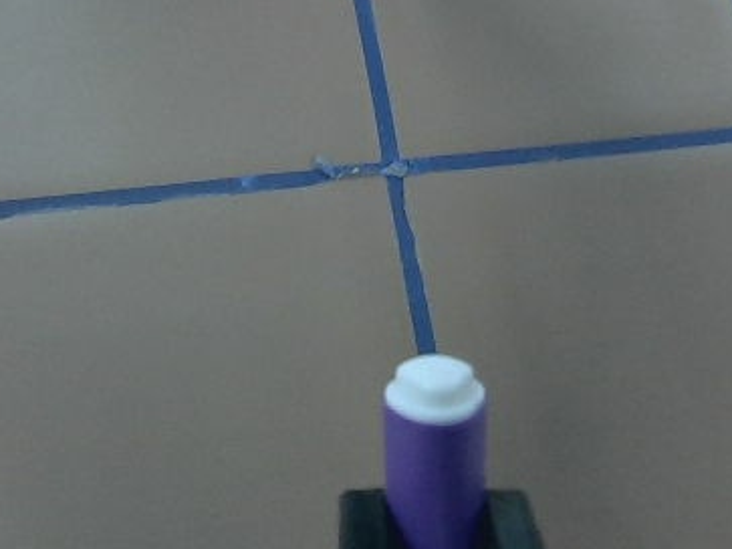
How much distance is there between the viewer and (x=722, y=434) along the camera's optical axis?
0.467 metres

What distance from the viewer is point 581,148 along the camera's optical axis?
0.521 metres

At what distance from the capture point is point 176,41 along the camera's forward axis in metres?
0.512

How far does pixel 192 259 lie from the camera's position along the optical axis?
18.30 inches

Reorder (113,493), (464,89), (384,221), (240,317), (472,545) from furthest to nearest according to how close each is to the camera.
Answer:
(464,89) → (384,221) → (240,317) → (113,493) → (472,545)

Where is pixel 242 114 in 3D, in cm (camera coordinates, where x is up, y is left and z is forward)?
(8.7, 6.6, 49.9)

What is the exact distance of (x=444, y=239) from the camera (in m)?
0.487

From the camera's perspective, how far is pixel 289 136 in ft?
1.635

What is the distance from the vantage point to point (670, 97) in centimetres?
54.2

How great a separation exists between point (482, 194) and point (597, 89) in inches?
4.06

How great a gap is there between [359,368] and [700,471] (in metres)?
0.171

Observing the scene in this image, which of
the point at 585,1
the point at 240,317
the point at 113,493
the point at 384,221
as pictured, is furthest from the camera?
the point at 585,1

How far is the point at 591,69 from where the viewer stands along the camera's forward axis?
0.542 meters

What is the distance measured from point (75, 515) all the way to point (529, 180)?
0.282 meters

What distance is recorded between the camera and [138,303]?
1.484 ft

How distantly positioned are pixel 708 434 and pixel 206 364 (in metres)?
0.247

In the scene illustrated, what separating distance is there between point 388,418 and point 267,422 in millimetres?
307

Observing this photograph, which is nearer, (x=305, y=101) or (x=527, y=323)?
(x=527, y=323)

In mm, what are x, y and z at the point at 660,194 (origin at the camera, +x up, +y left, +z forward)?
(44, -162, 515)

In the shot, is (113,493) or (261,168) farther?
(261,168)

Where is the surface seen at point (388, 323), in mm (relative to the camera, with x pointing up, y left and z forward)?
(-24, -11, 465)

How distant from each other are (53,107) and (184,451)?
0.195 m

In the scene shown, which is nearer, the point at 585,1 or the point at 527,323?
the point at 527,323
